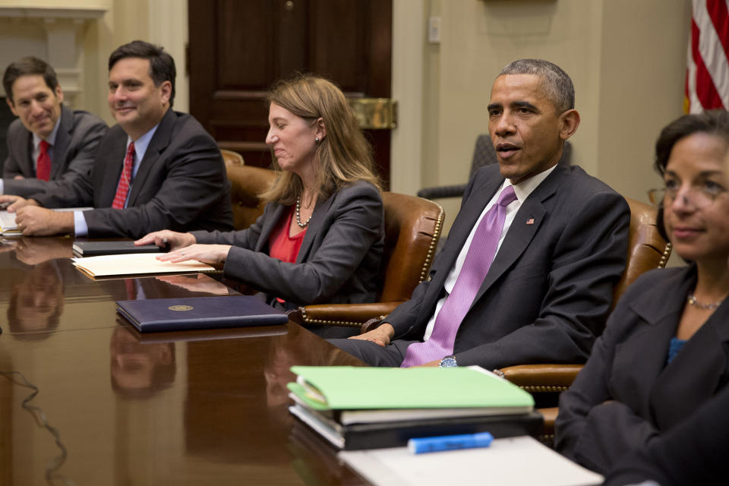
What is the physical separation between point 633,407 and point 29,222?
93.4 inches

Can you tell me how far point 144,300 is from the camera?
1.89 meters

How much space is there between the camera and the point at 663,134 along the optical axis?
1.36 meters

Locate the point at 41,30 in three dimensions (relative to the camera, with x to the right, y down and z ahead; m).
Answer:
(-2.20, -1.45, 5.78)

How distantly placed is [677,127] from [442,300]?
3.37 ft

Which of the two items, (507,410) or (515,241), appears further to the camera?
(515,241)

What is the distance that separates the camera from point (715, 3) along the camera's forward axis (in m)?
4.11

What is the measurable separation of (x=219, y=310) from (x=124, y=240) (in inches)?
53.6

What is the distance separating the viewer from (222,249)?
2.47m

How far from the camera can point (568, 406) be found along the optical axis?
4.58 ft

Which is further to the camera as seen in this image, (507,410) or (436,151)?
(436,151)

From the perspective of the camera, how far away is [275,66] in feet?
18.3

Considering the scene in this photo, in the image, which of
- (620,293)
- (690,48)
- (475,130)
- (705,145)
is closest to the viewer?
(705,145)

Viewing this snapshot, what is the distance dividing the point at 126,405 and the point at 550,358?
38.0 inches

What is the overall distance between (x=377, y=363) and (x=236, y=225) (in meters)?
1.72

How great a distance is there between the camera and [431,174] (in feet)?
18.3

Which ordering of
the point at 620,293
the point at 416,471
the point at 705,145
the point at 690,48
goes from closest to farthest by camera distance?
the point at 416,471, the point at 705,145, the point at 620,293, the point at 690,48

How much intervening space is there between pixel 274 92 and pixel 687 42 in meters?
2.69

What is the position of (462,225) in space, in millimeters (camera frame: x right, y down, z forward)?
(262, -48, 2275)

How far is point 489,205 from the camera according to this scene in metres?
2.26

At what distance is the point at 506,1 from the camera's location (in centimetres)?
477

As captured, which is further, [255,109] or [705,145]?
[255,109]

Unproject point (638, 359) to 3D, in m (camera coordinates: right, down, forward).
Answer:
(0.43, 0.18, 1.34)
